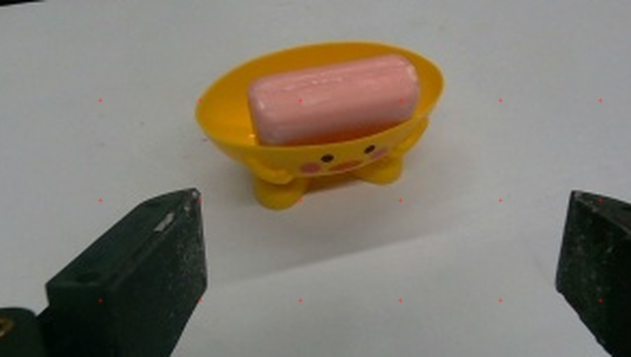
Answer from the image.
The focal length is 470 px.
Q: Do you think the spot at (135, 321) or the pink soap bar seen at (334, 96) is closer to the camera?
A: the spot at (135, 321)
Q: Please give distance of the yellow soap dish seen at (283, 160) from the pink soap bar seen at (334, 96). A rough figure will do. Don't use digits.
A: four centimetres
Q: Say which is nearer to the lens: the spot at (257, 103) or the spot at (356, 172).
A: the spot at (257, 103)
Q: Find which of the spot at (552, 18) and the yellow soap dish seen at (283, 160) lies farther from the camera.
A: the spot at (552, 18)
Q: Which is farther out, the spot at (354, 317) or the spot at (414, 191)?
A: the spot at (414, 191)
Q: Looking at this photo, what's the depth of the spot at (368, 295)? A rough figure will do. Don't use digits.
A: twenty-two centimetres
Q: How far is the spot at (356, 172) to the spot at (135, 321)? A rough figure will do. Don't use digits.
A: twenty centimetres
